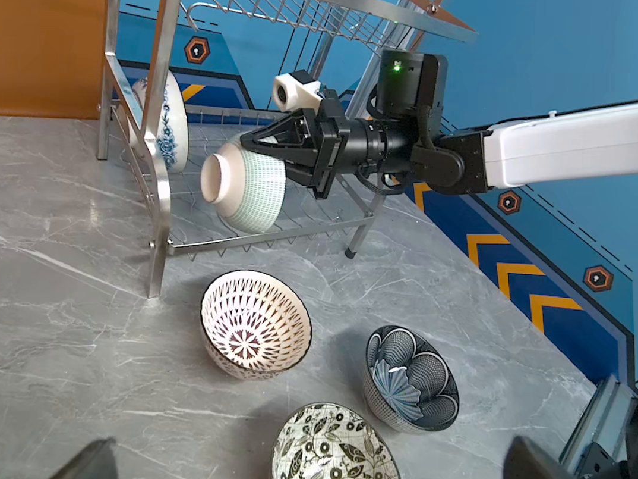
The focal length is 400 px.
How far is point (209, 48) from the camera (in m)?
0.68
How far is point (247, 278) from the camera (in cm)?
42.5
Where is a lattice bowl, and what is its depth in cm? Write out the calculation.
Pixel: (256, 318)
Edges: (204, 330), (308, 317)
Span in pixels = √((308 − 204)² + (330 − 317)²) = 105 px
Physical span ≈ 10.6 cm
Depth = focal length × physical span ÷ span in pixels = 400 × 10.6 ÷ 105 = 40.4 cm
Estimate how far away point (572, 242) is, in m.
0.73
